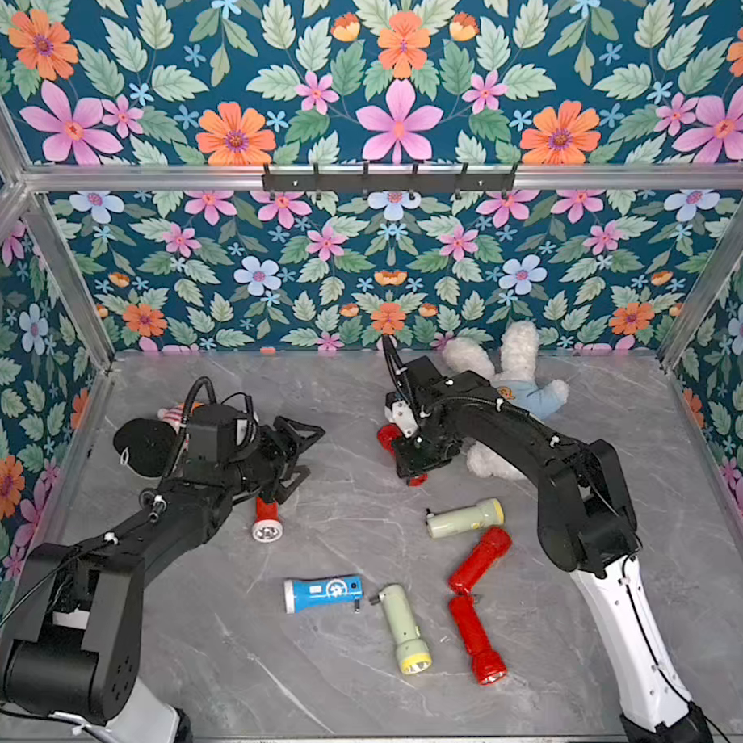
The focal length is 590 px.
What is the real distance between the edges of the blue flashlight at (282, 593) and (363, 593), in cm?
12.0
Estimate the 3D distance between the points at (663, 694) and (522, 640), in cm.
23.2
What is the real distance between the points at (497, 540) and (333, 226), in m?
0.60
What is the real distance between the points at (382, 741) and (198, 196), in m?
0.88
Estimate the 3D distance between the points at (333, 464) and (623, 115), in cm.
71.8
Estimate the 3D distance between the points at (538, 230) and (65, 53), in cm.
78.1
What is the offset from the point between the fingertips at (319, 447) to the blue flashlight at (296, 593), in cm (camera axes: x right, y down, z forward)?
-3.0, 20.9, -4.0
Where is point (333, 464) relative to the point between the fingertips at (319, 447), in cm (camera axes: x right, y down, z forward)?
1.6, 4.0, 15.4
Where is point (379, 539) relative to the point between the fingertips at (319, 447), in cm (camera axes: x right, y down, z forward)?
9.4, 15.4, 6.6
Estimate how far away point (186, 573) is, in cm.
93.6
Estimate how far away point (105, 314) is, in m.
1.19
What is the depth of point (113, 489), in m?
1.03
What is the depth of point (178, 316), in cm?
118.7
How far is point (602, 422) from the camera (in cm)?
114.7
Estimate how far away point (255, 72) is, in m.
0.83
